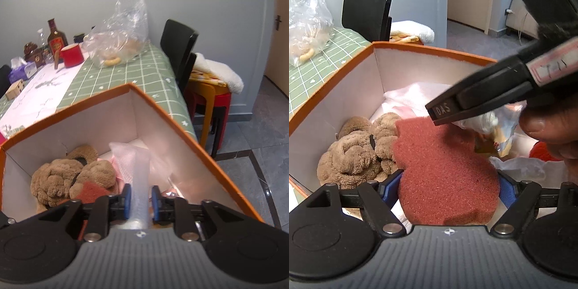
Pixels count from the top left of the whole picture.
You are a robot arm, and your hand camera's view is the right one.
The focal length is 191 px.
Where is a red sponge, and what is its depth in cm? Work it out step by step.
Position in the image: (446, 166)
Edges: (403, 172), (495, 169)
Span in the image = sqrt((495 - 403)^2 + (172 - 169)^2) = 92 px
True span: about 6.9 cm
Distance = focal length * true span / span in the image = 191 * 6.9 / 92 = 14.3 cm
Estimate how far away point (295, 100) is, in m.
0.335
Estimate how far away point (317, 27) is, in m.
0.409
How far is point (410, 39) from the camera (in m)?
0.814
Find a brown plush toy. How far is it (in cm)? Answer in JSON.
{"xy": [354, 154], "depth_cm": 18.0}
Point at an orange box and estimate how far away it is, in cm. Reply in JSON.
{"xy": [423, 49], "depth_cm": 23.1}
